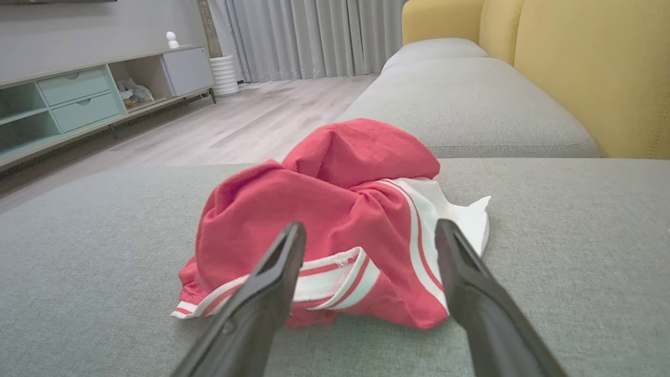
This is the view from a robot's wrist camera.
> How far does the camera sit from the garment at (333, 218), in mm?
199
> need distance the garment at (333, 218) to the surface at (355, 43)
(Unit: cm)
370.0
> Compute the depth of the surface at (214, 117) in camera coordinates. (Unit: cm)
258.9
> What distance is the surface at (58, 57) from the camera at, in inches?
86.8
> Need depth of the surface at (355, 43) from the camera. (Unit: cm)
353.7
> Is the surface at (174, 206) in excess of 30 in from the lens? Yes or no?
No
